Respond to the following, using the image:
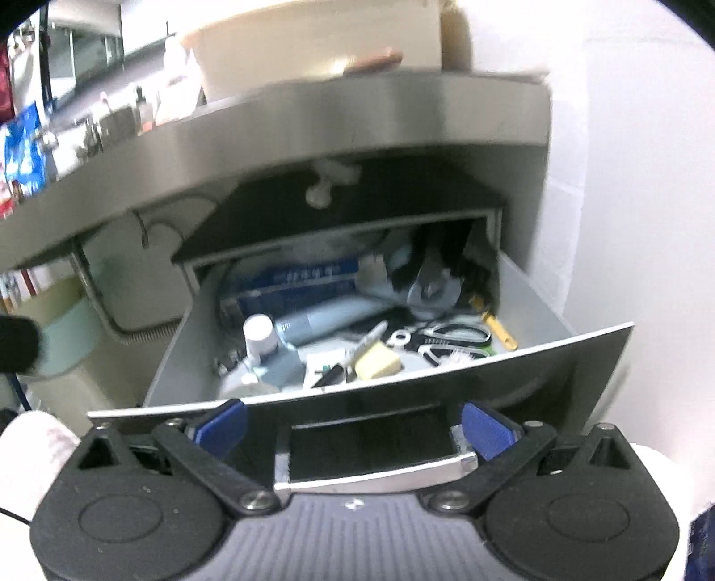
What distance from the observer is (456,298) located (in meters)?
0.434

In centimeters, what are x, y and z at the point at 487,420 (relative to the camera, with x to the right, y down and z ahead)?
(4.6, 3.2, 10.4)

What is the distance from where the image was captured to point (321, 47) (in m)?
0.357

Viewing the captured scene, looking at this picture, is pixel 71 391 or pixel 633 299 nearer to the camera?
pixel 633 299

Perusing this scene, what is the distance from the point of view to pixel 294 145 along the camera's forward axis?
0.271 m

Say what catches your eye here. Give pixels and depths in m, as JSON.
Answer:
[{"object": "blue box", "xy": [297, 279], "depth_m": 0.460}]

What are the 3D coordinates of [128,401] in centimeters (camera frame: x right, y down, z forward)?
(-73.4, 24.9, 88.9)

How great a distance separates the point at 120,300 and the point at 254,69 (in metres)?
0.819

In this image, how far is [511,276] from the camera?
366 mm

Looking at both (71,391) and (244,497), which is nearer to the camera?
(244,497)

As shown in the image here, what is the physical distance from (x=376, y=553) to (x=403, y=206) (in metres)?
0.427

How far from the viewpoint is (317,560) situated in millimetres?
42

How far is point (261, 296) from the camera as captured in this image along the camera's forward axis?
465mm

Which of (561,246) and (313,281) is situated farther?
(313,281)

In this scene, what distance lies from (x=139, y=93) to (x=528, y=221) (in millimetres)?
880

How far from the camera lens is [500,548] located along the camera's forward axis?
0.138ft

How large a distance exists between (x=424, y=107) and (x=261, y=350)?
29.5cm

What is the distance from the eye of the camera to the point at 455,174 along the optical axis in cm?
49.6
